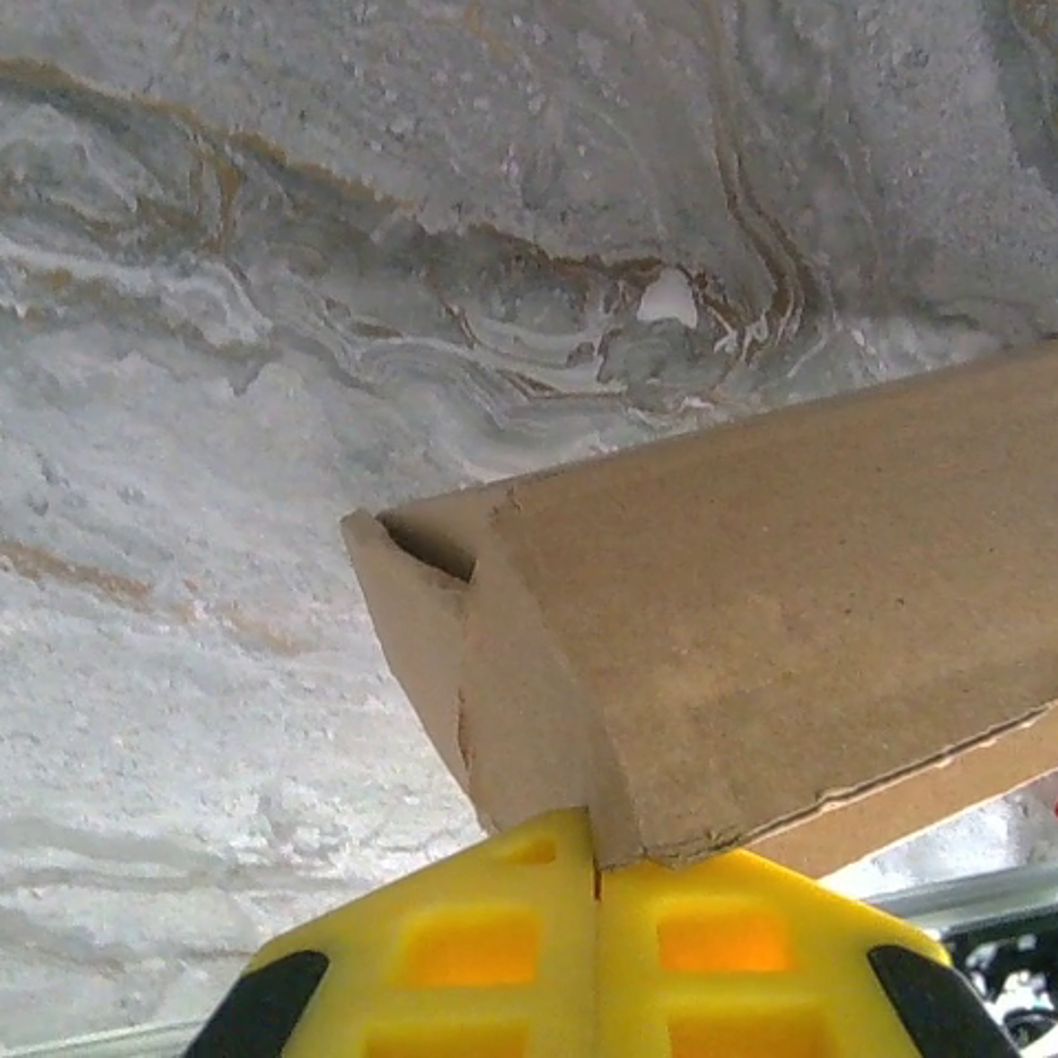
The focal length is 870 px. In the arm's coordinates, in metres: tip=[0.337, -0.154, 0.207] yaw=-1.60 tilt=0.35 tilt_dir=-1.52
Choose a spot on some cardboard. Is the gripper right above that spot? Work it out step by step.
Cardboard: at (794, 633)
Where the gripper would land: (367, 403)
Error right in the picture ≈ 0.030 m
Error up in the picture ≈ 0.017 m (measured in the arm's xy plane; from this camera angle, the point appears below the landing spot)
Picture right, in the arm's axes = (cos(yaw), sin(yaw)) = (cos(-1.60), sin(-1.60)) = (-0.029, -1.000)
Picture up, in the arm's axes = (-sin(yaw), cos(yaw)) = (1.000, -0.029)
Move = error right * picture right + error up * picture up = 0.030 * (-0.029, -1.000) + 0.017 * (1.000, -0.029) = (0.016, -0.030) m
Target = tip + move = (0.337, -0.154) + (0.016, -0.030) = (0.353, -0.184) m
Length of the move = sqrt(0.016^2 + (-0.030)^2) = 0.034 m
Lined up (within 0.02 m)? 0.034 >= 0.02, so no
